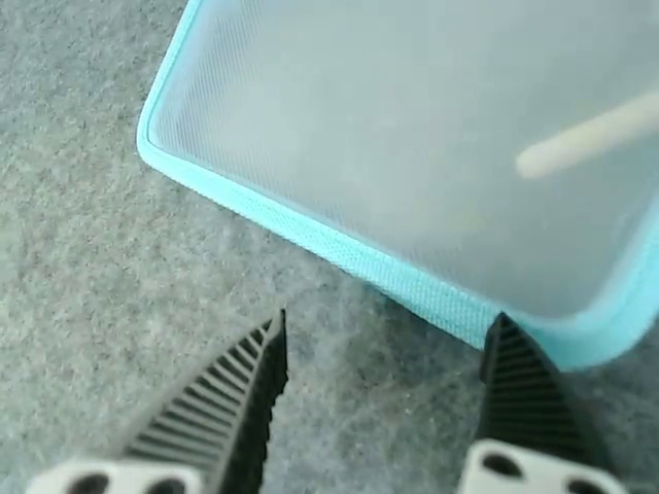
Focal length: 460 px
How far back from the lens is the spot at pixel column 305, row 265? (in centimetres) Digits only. 16.4
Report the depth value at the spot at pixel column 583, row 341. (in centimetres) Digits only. 12.3
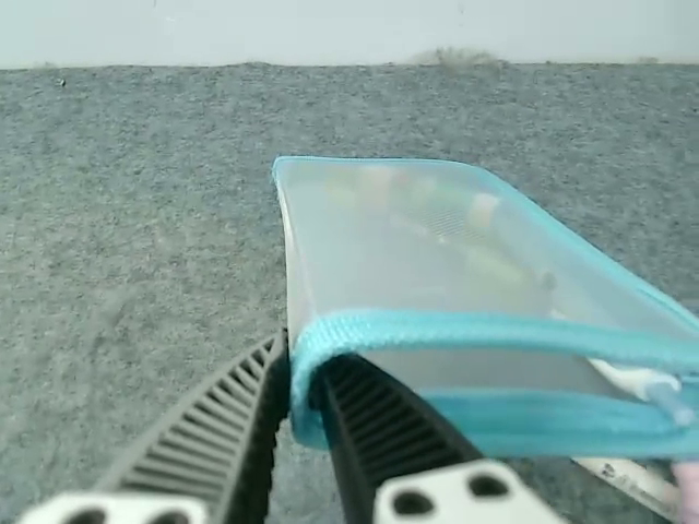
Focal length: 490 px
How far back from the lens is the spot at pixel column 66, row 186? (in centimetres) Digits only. 28.6
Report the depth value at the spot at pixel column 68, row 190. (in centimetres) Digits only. 28.4
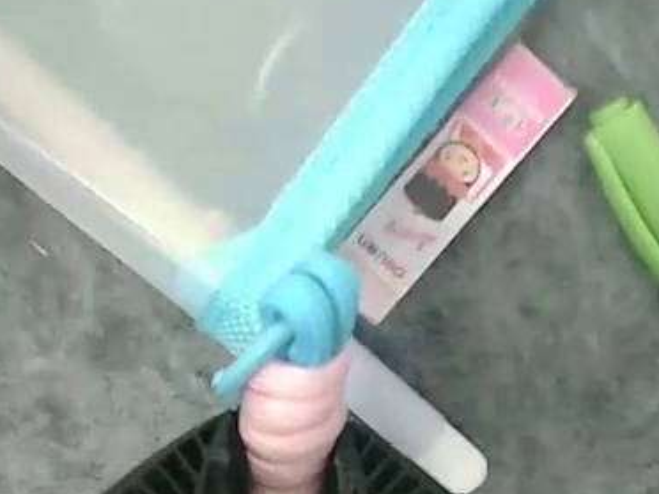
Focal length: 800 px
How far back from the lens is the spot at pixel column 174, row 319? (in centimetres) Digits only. 17.2
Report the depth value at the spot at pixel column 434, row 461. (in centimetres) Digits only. 16.8
